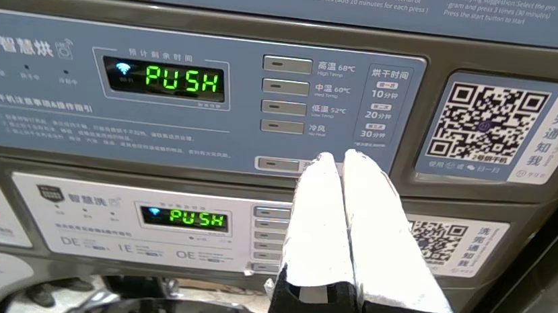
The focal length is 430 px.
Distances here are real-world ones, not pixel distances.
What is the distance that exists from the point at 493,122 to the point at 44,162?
1.033ft

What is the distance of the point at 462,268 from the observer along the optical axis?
1.309ft

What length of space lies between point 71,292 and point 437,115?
0.43 m

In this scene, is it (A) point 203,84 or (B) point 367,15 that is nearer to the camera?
(B) point 367,15

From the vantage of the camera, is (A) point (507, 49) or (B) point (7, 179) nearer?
(A) point (507, 49)

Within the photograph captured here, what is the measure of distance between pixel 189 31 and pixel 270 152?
95 mm

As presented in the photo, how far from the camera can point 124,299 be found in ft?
1.61

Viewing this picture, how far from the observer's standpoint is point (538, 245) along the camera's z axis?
424 mm

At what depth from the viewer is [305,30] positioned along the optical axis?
238mm

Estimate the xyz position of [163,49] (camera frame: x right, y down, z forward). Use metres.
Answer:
(-0.064, -0.059, 0.252)

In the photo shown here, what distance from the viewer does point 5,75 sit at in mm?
276

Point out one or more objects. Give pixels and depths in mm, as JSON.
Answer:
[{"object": "green PUSH display", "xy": [180, 79], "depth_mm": 268}, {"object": "long grey start button", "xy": [279, 164], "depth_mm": 308}]

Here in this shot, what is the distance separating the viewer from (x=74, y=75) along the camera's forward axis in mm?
271

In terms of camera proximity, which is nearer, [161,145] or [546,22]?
[546,22]

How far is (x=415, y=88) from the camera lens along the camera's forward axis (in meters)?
0.26

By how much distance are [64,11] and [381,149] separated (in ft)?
0.67

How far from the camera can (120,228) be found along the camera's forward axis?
1.230 feet

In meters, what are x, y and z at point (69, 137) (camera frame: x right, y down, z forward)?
(-0.141, -0.013, 0.306)
